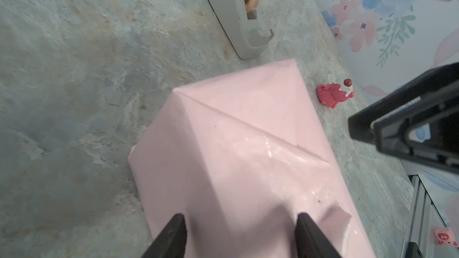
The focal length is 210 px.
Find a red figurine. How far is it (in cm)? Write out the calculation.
Location: (331, 96)
Endpoints: (319, 98), (352, 91)
Span in the image = √((352 − 319)² + (98 − 91)²) = 34 px
True span ≈ 5.7 cm
Distance = focal length × true span ÷ span in the image = 210 × 5.7 ÷ 34 = 35.2 cm
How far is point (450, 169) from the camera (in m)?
0.12
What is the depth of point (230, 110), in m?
0.09
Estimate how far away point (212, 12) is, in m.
0.30
